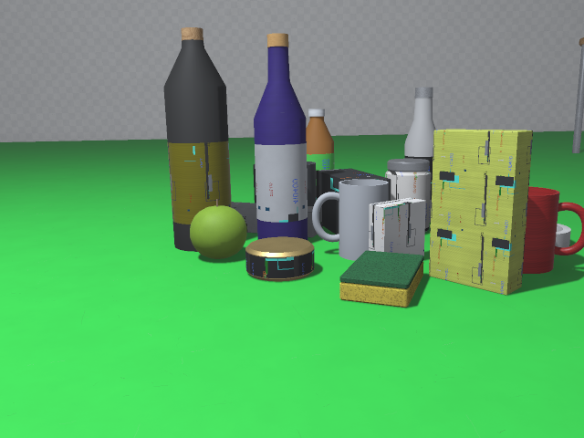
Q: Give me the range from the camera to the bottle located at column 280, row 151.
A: That's 28.5 inches.
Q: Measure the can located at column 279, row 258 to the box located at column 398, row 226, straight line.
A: Straight line: 6.2 inches.
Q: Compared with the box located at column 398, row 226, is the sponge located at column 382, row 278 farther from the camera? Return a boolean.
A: False
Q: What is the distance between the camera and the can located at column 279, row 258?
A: 23.7 inches, roughly.
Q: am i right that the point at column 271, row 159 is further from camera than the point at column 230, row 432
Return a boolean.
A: True
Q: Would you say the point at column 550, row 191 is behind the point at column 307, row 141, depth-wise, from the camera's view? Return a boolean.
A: False
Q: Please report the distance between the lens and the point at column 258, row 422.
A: Roughly 13.2 inches.
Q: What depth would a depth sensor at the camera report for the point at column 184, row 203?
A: That's 29.0 inches.
